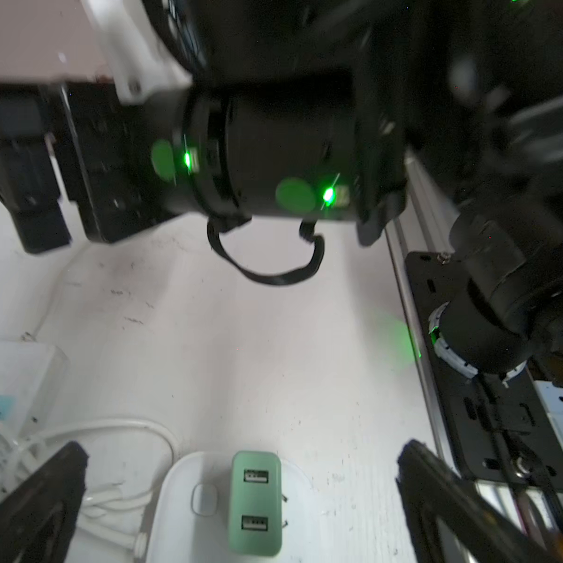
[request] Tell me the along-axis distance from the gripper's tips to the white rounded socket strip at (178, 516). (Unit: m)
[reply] Approximately 0.059 meters.
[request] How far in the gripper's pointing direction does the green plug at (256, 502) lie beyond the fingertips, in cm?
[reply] Approximately 2.9 centimeters.
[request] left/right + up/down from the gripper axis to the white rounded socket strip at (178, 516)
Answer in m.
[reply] 0.040 meters left, 0.141 meters down.
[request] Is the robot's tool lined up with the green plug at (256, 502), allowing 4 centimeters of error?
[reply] No.
